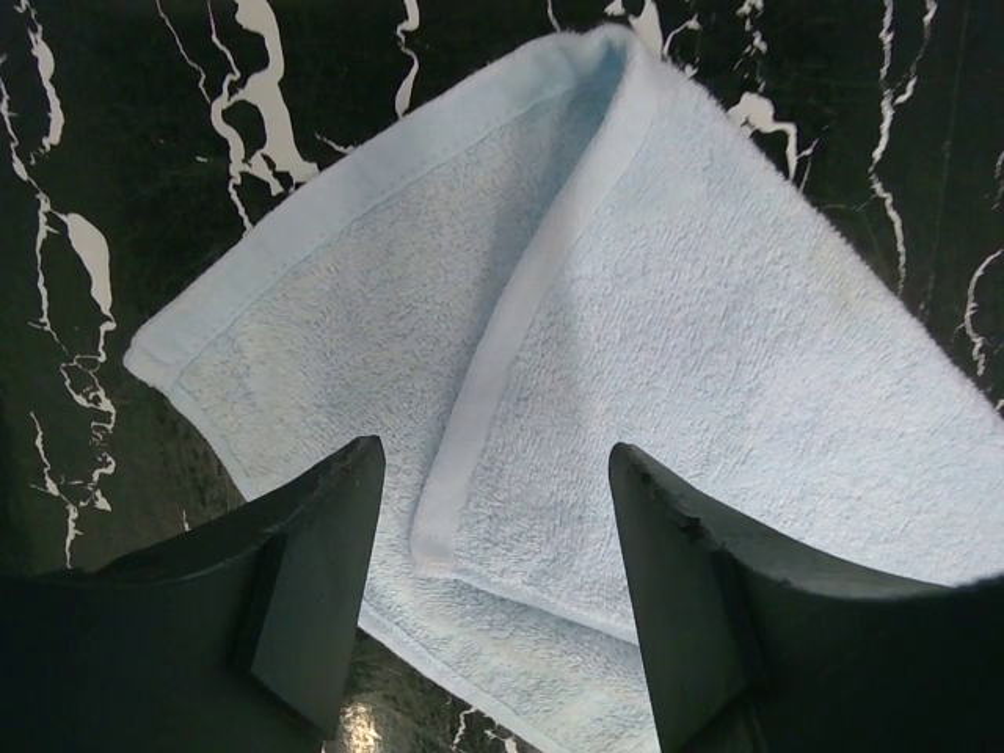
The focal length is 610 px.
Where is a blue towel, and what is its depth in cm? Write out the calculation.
Location: (447, 289)
Edges: (364, 628), (818, 218)
Apparent span = sqrt((818 - 364)^2 + (628 - 218)^2) = 612 px
Real span: about 18.9 cm
Depth = focal length * real span / apparent span = 610 * 18.9 / 612 = 18.8 cm
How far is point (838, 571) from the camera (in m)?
0.072
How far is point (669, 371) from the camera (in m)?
0.186
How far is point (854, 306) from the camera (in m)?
0.187
